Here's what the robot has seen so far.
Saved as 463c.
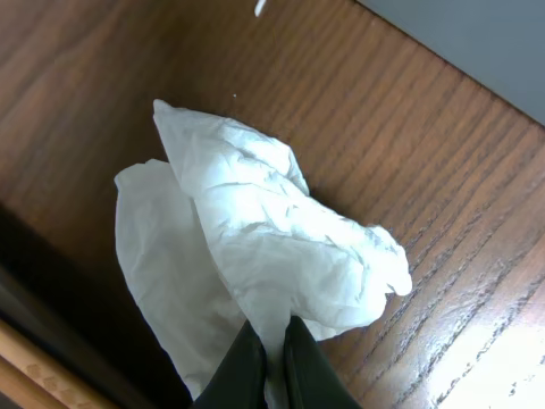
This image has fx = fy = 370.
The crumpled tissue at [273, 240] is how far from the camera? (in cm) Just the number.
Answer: 8.8
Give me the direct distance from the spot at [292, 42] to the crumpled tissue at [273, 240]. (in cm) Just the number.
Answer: 6.9
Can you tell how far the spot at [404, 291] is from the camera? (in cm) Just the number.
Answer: 10.7
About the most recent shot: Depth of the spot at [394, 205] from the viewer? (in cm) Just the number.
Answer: 11.0
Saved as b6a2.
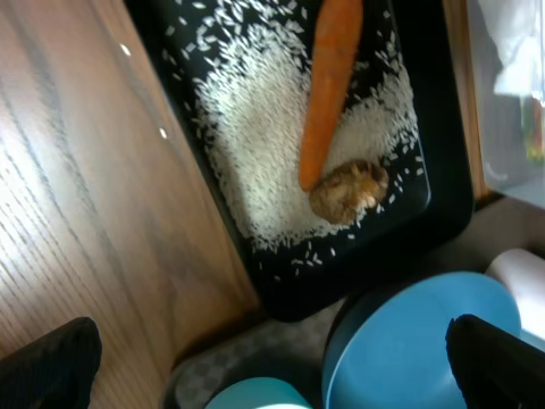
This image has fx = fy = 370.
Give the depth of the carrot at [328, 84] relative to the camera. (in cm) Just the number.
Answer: 24.3
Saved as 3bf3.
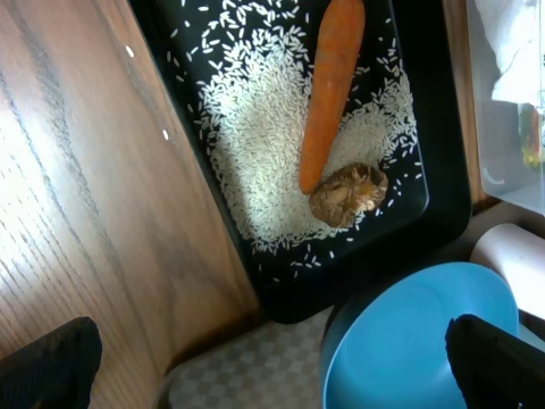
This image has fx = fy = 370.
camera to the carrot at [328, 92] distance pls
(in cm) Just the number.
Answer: 24.6
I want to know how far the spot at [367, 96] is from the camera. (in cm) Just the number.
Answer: 28.1
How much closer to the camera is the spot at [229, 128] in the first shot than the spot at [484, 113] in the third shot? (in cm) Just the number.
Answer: 20.2
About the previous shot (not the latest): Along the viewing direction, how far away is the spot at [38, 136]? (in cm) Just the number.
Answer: 22.6
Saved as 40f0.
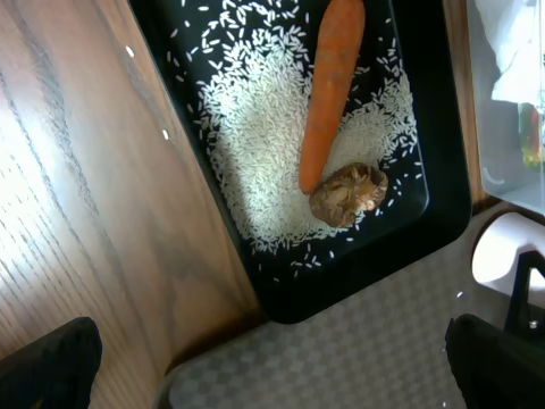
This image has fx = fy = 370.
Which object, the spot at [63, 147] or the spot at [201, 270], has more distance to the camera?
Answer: spot at [201, 270]
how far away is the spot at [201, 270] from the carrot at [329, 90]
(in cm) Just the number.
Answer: 16.3
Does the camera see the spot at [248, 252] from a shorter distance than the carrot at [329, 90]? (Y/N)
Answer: N
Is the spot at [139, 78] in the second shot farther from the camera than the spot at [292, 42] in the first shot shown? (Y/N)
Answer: Y
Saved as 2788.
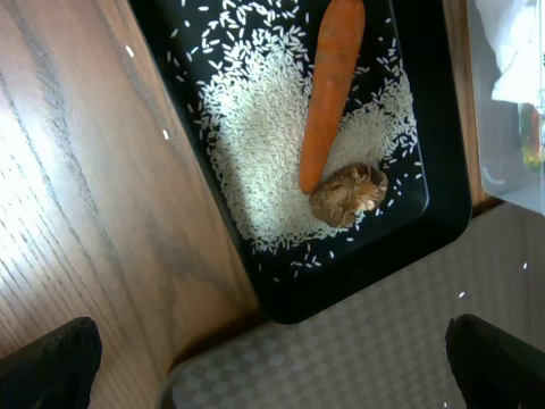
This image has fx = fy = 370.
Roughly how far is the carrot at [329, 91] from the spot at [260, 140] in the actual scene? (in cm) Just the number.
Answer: 5.9
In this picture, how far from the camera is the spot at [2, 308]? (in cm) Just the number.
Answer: 24.9
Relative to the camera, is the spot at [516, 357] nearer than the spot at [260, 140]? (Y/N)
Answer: Y
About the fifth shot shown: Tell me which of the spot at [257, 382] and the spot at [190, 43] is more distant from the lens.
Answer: spot at [257, 382]
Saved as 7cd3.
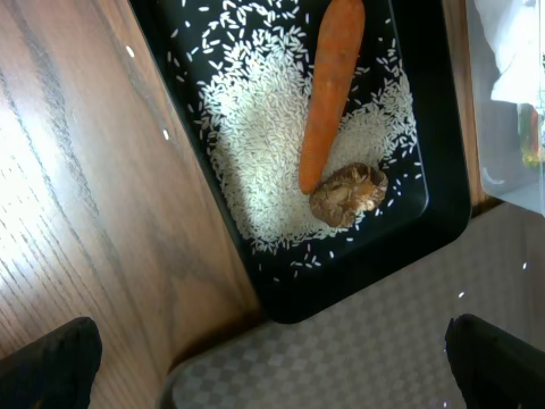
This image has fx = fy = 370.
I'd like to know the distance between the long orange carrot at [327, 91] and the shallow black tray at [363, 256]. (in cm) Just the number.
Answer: 14.7
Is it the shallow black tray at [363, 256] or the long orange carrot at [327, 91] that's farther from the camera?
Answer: shallow black tray
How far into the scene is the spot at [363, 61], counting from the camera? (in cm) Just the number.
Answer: 27.3
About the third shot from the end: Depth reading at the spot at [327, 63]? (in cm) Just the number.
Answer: 24.2
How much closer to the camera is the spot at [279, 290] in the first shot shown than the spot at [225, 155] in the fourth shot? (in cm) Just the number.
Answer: 17.6
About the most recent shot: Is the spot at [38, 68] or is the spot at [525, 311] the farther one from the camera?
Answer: spot at [525, 311]
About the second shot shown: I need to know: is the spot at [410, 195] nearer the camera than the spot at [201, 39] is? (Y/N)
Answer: N
